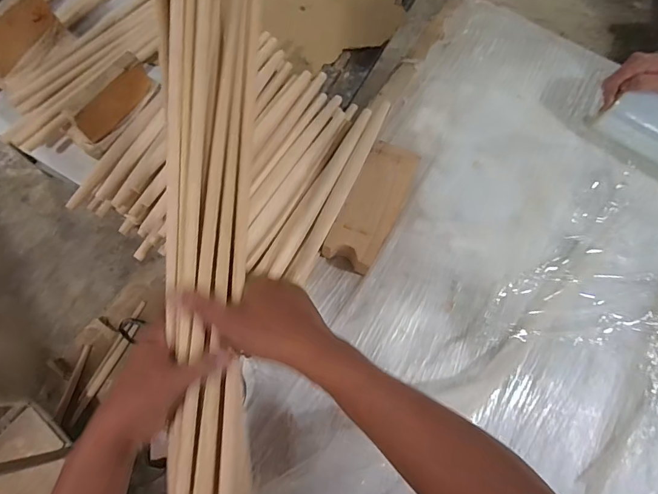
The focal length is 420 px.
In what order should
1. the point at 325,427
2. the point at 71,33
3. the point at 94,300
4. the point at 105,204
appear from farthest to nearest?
the point at 94,300 > the point at 71,33 > the point at 105,204 > the point at 325,427

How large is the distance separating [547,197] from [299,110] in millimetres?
440

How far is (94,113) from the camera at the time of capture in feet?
2.111

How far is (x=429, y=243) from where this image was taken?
0.713m

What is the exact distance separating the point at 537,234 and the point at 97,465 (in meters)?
0.690

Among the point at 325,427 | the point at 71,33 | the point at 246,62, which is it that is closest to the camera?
the point at 246,62

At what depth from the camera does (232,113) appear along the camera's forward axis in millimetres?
426

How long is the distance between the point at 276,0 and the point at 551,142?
0.575m

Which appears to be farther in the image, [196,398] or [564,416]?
[564,416]

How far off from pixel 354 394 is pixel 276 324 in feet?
0.301

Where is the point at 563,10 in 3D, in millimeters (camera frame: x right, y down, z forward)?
(983, -996, 1907)

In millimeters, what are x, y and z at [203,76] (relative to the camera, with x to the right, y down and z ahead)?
(-124, -167, 412)

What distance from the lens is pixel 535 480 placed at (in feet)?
1.079

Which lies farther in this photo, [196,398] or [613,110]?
[613,110]

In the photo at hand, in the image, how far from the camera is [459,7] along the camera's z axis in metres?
0.880

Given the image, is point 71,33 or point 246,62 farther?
point 71,33

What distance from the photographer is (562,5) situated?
191.3 centimetres

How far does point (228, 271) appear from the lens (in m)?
0.411

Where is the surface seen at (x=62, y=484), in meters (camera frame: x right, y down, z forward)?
(-0.228, 0.203, 0.340)

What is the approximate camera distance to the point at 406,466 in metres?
0.361

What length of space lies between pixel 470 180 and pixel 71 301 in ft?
4.554

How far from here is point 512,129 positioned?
30.37 inches

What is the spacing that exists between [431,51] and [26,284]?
4.888ft
